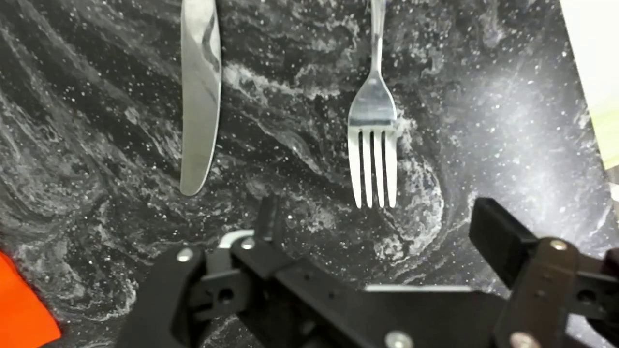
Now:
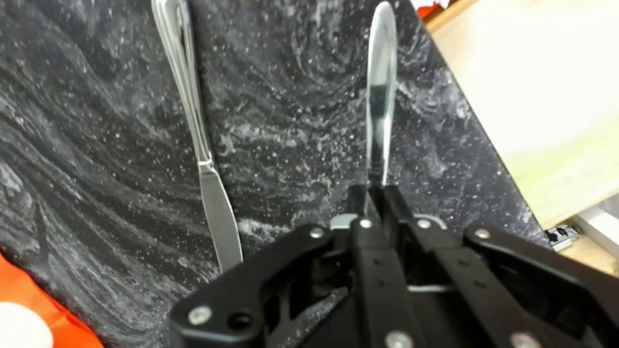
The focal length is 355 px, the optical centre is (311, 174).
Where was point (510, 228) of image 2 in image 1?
[563, 134]
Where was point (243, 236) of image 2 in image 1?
[225, 89]
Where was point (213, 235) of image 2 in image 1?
[184, 77]
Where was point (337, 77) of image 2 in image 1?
out of view
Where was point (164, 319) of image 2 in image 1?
[84, 203]
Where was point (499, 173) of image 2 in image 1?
[564, 54]
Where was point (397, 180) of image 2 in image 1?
[442, 42]
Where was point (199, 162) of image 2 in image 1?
out of view
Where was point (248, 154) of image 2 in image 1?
out of view
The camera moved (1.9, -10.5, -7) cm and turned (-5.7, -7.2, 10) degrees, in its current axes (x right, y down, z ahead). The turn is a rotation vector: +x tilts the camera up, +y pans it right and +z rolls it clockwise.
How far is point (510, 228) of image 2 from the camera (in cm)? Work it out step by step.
Same point in image 1: (563, 134)
Lens distortion: small
With the camera's turn undone = (563, 134) rotated by (5.7, 7.2, -10) degrees = (628, 38)
Parallax in y = 38 - 228 = -190 px
Pixels from centre = 38 - 174 = -136 px
Depth = (focal length · move down - pixels from centre · move ahead) / parallax = (355 · (-10.5) - (-136) · (-7)) / (-190) = (-3727.5 - 952) / (-190) = -4679.5 / (-190) = 24.6 cm
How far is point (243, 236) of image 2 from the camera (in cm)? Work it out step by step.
Same point in image 1: (225, 89)
Lens distortion: small
With the camera's turn undone = (225, 89) rotated by (5.7, 7.2, -10) degrees = (253, 66)
Parallax in y = 66 - 236 = -170 px
Pixels from centre = 66 - 174 = -108 px
Depth = (focal length · move down - pixels from centre · move ahead) / parallax = (355 · (-10.5) - (-108) · (-7)) / (-170) = (-3727.5 - 756) / (-170) = -4483.5 / (-170) = 26.4 cm
